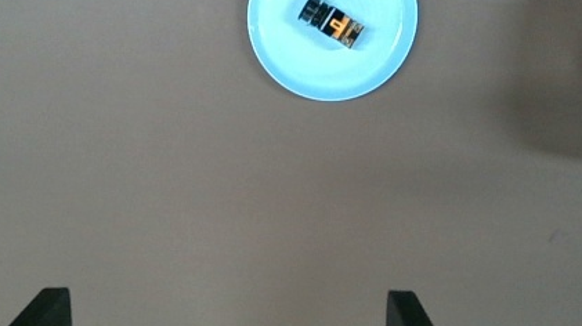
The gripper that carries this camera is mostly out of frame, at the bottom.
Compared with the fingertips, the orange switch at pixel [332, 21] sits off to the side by 8 cm to the right.
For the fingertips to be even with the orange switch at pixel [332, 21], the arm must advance 42 cm.
